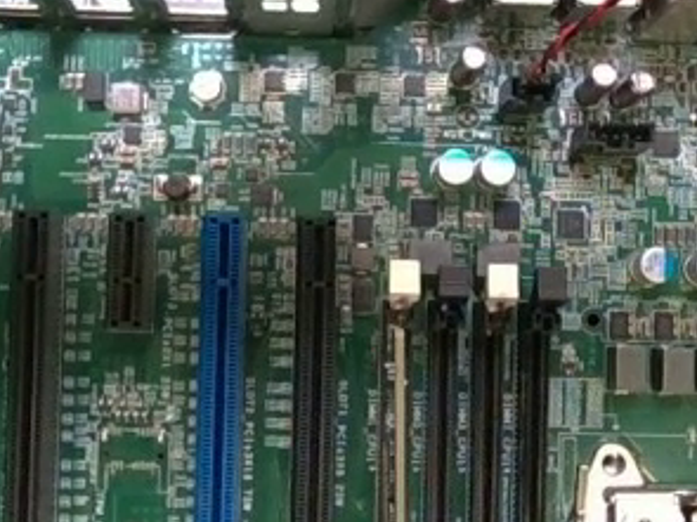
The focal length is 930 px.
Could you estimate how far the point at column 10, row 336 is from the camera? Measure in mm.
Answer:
201 mm from the camera.
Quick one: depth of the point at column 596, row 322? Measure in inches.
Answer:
About 8.4 in.
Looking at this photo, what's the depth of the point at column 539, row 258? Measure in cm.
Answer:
Somewhere near 21.4 cm.
